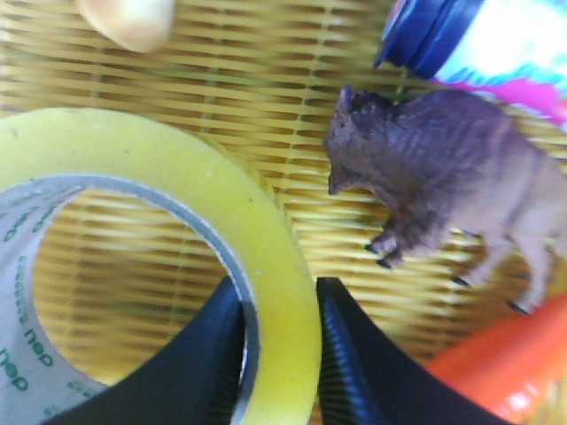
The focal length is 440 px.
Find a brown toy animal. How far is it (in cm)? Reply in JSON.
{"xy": [443, 168], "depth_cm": 13.9}
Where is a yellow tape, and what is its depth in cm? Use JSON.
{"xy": [168, 168], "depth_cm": 8.8}
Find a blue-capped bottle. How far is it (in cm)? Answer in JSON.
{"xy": [479, 36], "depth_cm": 12.1}
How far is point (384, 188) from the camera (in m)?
0.147
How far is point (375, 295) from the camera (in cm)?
16.9
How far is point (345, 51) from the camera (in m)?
0.161
